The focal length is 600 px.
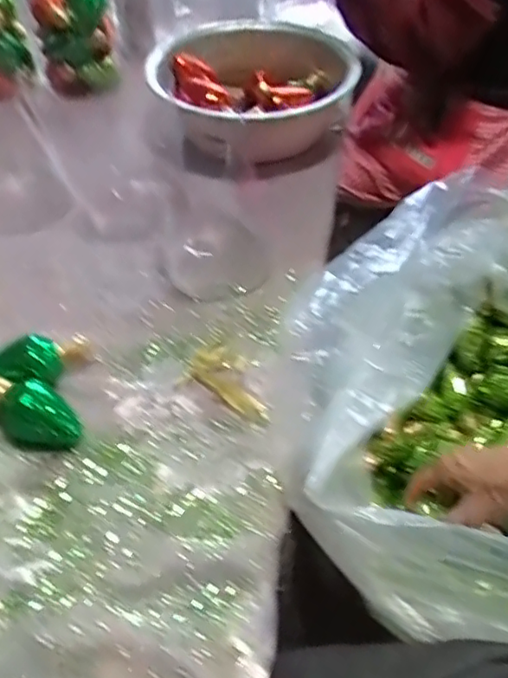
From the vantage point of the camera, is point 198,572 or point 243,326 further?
point 243,326

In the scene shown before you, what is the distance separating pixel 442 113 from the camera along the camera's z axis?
39.32 inches

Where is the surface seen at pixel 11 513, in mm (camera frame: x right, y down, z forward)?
(-200, 145, 501)

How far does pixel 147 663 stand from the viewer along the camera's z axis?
0.42 m

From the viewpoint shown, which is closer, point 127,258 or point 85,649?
point 85,649

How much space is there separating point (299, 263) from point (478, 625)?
1.433 feet

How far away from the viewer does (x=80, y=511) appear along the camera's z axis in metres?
0.50

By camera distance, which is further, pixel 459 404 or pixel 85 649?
pixel 459 404

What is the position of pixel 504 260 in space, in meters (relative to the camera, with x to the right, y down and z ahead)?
(0.290, -0.091, 0.697)

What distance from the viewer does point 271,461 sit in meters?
0.53

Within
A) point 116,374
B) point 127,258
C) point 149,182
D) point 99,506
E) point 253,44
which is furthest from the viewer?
point 253,44

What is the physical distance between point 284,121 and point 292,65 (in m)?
0.22

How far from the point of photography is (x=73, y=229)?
2.451 ft

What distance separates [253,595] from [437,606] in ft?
0.48

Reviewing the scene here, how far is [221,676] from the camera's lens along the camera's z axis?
0.42 m

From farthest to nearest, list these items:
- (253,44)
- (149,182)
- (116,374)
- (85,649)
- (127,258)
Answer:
(253,44) > (149,182) > (127,258) > (116,374) > (85,649)

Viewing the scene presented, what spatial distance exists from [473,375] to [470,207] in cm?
21.9

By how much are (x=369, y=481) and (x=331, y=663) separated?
0.19m

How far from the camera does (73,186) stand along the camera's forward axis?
764mm

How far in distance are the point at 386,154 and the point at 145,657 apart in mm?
851

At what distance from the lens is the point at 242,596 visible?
1.484ft

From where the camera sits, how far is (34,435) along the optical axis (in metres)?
0.53

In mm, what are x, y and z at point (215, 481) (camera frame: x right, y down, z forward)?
(-33, 122, 518)
